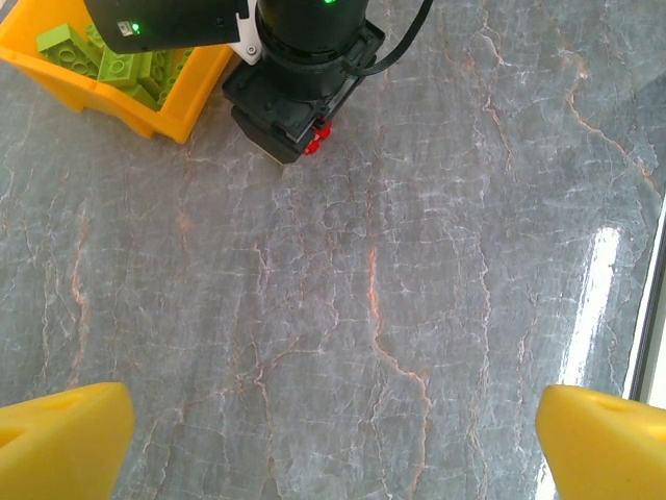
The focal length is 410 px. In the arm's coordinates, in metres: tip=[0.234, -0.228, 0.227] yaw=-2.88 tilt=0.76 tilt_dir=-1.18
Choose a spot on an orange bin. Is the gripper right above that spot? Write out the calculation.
Orange bin: pixel (31, 18)
Spot straight below the gripper: (374, 384)
Offset right in the image ≈ -0.288 m
Offset up in the image ≈ 0.312 m
Image right, in the arm's axes = (cos(yaw), sin(yaw)) = (cos(-2.88), sin(-2.88)) = (-0.966, -0.259)
Image up, in the arm's axes = (-sin(yaw), cos(yaw)) = (0.259, -0.966)
Move = offset right * image right + offset up * image up = -0.288 * (-0.966, -0.259) + 0.312 * (0.259, -0.966) = (0.359, -0.227) m
Goal = tip + move = (0.234, -0.228) + (0.359, -0.227) = (0.593, -0.455) m
Length of the move = sqrt(0.359^2 + (-0.227)^2) = 0.425 m
Lined up (within 0.02 m)? 0.425 >= 0.02, so no
